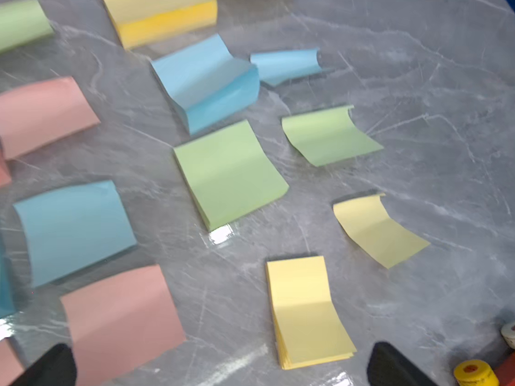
Should you shift left or right to be lined up with the blue page at x=75, y=221? Answer: left
What forward advance puts the fingertips level with the blue page at x=75, y=221 (meters)? Answer: 0.147
